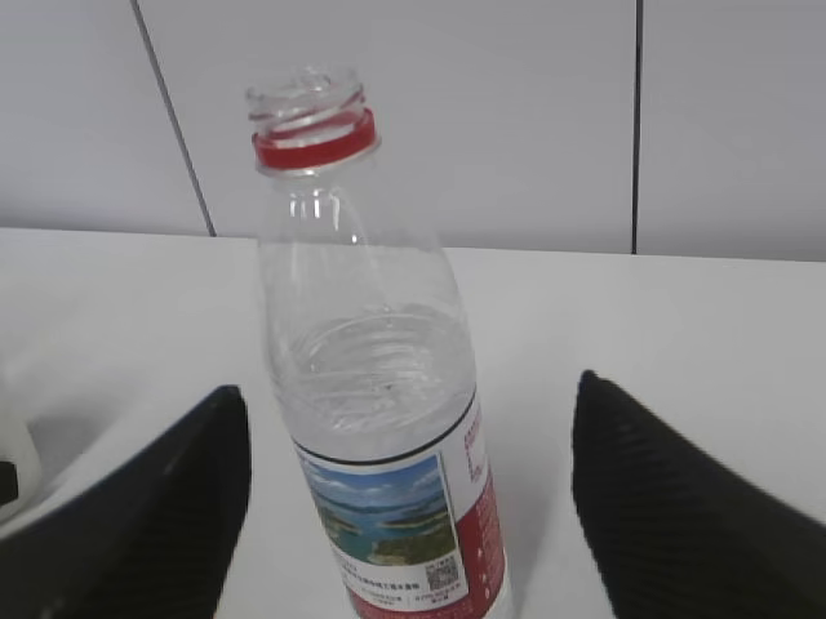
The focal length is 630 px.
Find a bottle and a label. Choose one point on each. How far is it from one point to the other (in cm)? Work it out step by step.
Bottle: pixel (368, 342), depth ≈ 17.4 cm
Label: pixel (411, 521), depth ≈ 19.2 cm
Gap across the image ≈ 5.7 cm
Depth gap = 19.2 - 17.4 = 1.8 cm
Total distance = √(gap across the image² + depth gap²) = √(5.7² + 1.8²) = 6.0 cm
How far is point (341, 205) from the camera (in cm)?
16.0
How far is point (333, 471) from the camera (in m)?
0.185
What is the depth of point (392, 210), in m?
0.561
